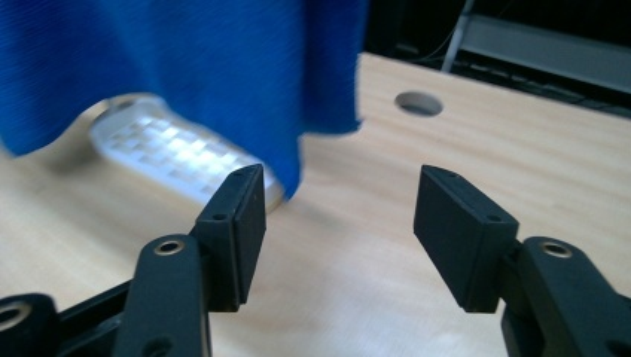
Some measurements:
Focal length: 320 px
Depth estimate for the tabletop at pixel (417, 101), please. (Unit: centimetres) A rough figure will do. 34
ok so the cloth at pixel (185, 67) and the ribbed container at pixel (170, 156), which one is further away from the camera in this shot ribbed container
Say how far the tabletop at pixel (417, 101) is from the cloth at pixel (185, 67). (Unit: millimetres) 241
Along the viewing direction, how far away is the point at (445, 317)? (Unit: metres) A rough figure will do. 0.18
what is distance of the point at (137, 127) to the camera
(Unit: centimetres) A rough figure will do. 27
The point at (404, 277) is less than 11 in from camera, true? Yes.
